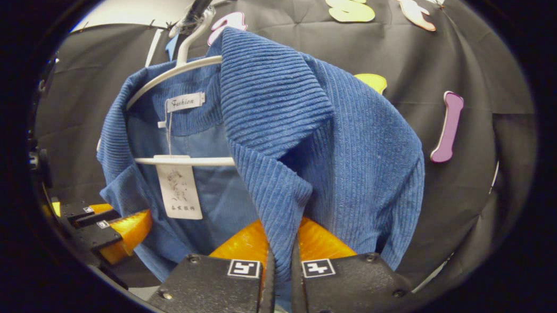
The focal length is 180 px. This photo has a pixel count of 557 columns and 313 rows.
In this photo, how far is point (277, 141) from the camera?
9.2 cm

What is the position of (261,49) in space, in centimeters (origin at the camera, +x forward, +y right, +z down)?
(8.8, -1.2, -7.7)

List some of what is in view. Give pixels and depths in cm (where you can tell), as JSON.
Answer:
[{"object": "blue corduroy jacket", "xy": [334, 138], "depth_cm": 9.8}, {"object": "white hanger", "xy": [190, 161]}]

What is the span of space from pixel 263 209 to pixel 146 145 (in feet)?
0.564

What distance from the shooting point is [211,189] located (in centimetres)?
17.4

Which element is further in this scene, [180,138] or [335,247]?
[180,138]

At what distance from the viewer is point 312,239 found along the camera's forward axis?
0.311ft

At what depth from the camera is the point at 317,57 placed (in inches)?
18.98

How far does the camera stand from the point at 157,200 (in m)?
0.167

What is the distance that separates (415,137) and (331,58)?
53.2 cm

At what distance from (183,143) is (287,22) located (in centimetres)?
69.6

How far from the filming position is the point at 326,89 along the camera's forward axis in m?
0.095

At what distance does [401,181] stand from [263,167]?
0.096m

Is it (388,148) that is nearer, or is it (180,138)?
(388,148)

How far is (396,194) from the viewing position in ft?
0.327

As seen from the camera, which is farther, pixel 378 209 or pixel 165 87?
pixel 165 87

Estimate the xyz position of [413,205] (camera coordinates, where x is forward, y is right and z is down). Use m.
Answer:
(0.092, 0.099, 0.044)

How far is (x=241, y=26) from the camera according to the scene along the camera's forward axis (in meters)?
0.531
